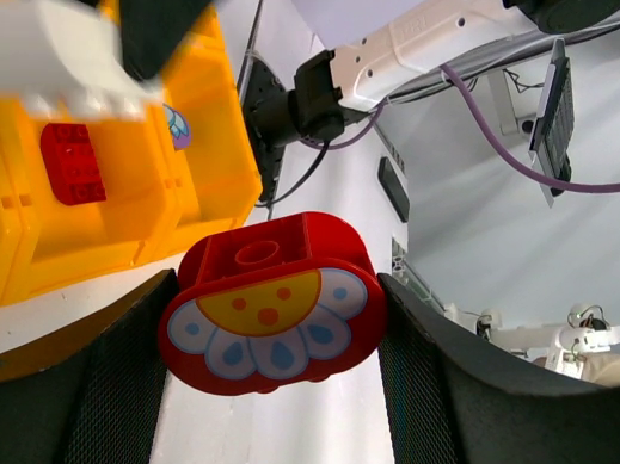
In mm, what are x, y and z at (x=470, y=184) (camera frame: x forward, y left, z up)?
(1315, -446, 134)

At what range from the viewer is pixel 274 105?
22.39 inches

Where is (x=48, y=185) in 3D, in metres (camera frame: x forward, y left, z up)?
(0.343, 0.197, 0.035)

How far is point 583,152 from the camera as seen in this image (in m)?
1.150

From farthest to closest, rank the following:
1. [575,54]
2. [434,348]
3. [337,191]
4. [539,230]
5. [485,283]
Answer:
[485,283], [539,230], [575,54], [337,191], [434,348]

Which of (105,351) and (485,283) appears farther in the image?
(485,283)

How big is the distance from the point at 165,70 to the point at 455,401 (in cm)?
10.7

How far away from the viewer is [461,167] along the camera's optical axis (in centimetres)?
125.4

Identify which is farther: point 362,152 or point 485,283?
point 485,283

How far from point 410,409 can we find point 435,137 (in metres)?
1.126

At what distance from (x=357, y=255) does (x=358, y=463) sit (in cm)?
64.1

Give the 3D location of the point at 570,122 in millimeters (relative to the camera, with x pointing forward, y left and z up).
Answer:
(874, -484, 205)

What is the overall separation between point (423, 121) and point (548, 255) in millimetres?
841

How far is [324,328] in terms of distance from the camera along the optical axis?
0.397 ft

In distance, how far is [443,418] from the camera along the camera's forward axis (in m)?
0.079

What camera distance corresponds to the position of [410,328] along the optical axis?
4.05 inches

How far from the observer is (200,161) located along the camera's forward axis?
18.54 inches

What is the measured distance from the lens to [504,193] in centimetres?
134.6

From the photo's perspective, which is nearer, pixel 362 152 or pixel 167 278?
pixel 167 278

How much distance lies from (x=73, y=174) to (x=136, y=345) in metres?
0.276

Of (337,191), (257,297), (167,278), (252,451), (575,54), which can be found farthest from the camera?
(575,54)

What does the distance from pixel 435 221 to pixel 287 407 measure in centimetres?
104.2

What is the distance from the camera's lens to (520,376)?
2.85 inches
